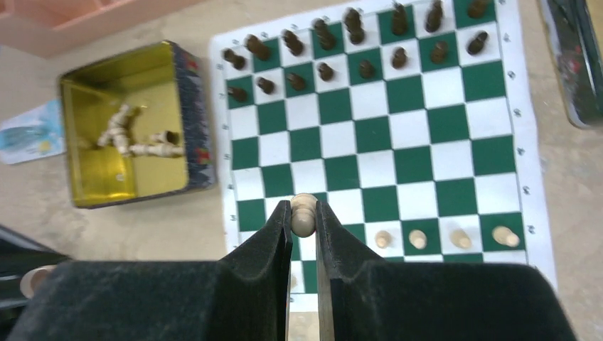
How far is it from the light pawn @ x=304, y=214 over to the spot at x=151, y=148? Measured point to point, the light pawn @ x=304, y=214 and the spot at x=151, y=148 are 32.0 centimeters apart.
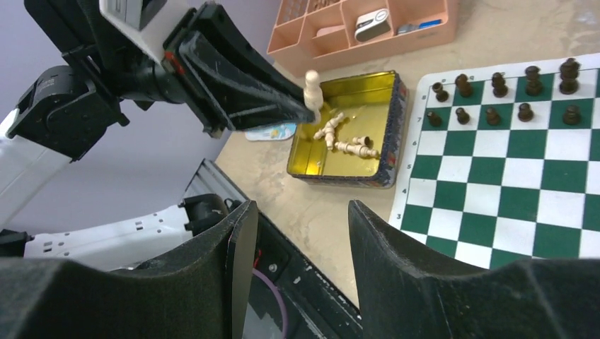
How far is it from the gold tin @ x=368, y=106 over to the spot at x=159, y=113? Measured point to point, the gold tin @ x=368, y=106 and the spot at x=159, y=113 are 44.7 centimeters apart.
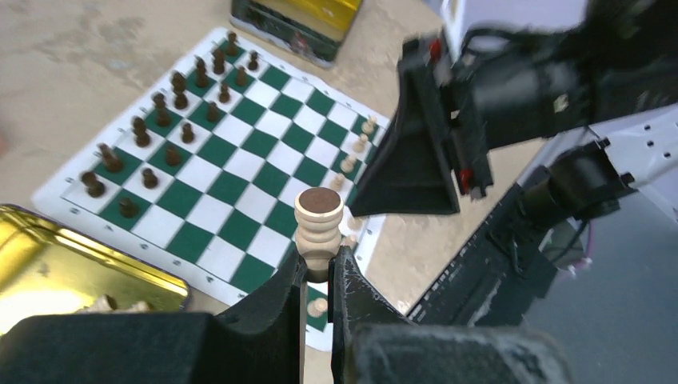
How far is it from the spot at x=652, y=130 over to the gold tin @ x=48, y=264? Measured point to point, the spot at x=652, y=130 and the gold tin @ x=48, y=264 are 61.4 centimeters apart.
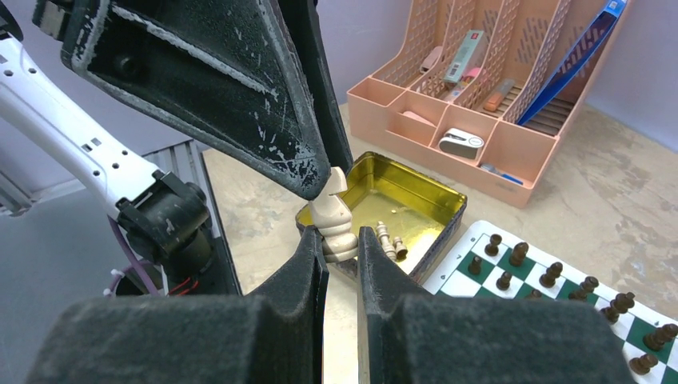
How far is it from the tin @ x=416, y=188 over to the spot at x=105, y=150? Measured point to point, the tin @ x=416, y=188 and the spot at x=105, y=150 are 39.0 centimeters apart.
